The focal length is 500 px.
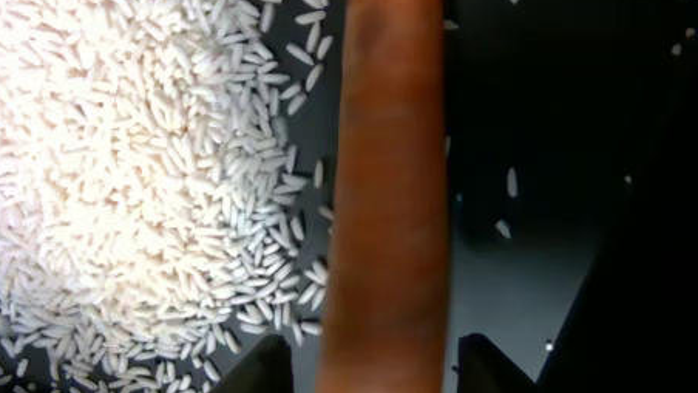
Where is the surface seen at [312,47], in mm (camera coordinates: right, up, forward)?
(-8, 33, 111)

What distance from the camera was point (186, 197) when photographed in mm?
123

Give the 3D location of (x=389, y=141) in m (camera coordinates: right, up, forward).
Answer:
(0.008, 0.010, 0.093)

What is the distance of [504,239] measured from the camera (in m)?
0.115

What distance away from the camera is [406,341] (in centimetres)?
9.6

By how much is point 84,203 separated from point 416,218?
0.274 ft

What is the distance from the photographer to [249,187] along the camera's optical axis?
12.0 centimetres

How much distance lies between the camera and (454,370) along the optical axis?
12.5 cm

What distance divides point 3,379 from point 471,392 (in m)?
0.136

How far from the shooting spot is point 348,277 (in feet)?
0.319

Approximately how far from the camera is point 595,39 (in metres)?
0.102

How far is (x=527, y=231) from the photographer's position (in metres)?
0.114

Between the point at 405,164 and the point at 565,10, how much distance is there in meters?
0.049

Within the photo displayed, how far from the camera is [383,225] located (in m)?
0.094

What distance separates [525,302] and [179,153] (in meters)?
0.089

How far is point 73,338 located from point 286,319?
0.061 meters

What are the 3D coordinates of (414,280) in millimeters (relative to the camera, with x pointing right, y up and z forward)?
(13, -16, 95)

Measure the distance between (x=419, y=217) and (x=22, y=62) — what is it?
0.100 metres

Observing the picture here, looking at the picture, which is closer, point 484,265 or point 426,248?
point 426,248

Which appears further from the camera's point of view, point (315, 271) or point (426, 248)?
point (315, 271)

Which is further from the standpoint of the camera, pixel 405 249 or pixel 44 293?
pixel 44 293
